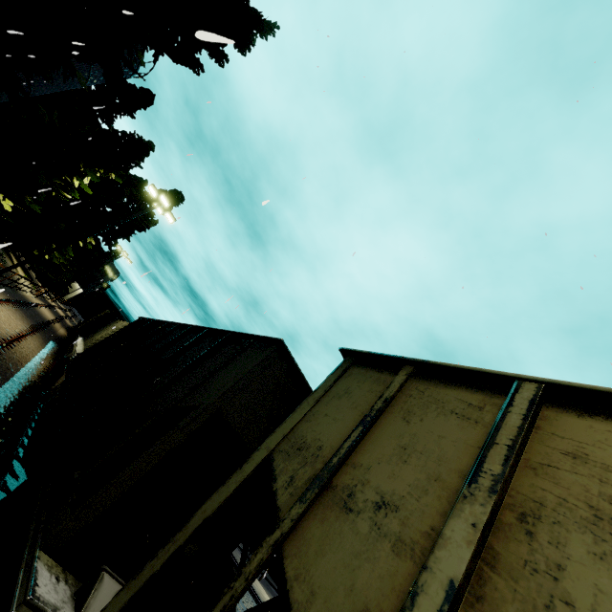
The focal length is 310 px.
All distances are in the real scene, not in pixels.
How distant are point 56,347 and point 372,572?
27.9 meters

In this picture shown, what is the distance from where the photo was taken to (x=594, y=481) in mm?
1269

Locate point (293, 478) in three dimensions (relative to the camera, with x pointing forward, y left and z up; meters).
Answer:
(2.00, 0.08, -1.13)

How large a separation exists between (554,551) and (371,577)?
2.36ft

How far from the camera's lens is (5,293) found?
20219 mm

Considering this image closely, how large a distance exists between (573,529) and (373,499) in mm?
826

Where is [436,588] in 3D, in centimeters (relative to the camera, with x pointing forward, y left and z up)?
(114, -49, -105)

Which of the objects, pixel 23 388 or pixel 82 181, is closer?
pixel 23 388

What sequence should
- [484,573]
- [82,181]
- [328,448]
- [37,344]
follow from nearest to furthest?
[484,573]
[328,448]
[82,181]
[37,344]

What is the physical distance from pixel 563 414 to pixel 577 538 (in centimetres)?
60

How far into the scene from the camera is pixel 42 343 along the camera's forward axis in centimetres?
1897

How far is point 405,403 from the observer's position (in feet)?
6.93

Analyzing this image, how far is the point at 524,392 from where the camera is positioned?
1677 mm

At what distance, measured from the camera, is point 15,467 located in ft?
21.5

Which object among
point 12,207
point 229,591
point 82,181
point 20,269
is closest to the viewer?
point 229,591

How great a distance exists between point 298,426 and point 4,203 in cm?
1981

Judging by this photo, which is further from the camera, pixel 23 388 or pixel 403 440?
pixel 23 388

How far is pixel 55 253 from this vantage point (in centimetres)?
3675

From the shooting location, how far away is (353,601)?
129 cm

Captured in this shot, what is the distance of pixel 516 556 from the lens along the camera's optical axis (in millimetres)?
1179

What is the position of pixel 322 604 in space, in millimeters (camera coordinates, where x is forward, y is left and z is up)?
(1329, -73, -1298)

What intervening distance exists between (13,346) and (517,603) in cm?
1740

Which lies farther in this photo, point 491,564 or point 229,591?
point 229,591
